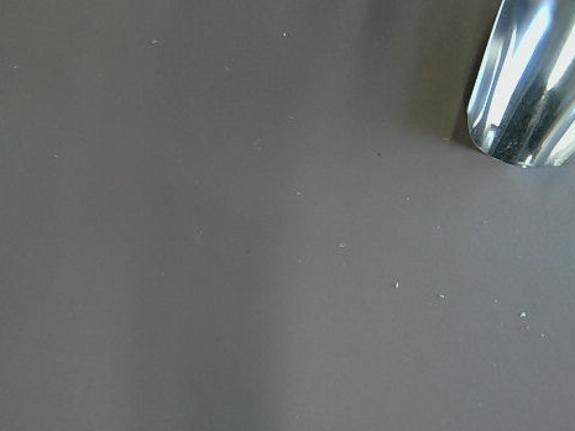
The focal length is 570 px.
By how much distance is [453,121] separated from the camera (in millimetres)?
363

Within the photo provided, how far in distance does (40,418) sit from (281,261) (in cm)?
18.8

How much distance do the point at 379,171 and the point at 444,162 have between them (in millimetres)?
42

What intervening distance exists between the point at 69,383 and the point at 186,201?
0.141 meters

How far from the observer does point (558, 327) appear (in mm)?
367

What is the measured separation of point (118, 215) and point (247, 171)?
0.293 feet

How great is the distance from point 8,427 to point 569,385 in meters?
0.365

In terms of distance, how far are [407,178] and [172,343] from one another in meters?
0.186

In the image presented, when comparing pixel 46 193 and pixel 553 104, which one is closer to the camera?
pixel 553 104

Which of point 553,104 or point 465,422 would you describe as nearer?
point 553,104

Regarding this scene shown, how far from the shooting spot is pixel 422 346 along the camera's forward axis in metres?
0.371

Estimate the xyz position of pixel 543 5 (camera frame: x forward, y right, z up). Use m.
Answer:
(0.333, 0.153, 0.126)

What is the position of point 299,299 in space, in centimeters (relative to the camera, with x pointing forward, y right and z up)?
(37.2, 0.8, -5.4)

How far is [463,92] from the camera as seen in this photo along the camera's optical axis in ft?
1.186

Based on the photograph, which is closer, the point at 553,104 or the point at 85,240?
the point at 553,104

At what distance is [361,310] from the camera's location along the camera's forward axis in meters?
0.371

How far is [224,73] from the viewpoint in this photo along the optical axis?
1.198 feet

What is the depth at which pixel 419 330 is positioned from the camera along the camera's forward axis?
0.370 meters

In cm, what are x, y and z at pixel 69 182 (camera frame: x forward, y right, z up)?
(37.2, -14.1, 2.2)

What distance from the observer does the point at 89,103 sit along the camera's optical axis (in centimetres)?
36.8

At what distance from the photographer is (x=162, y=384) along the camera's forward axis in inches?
14.86
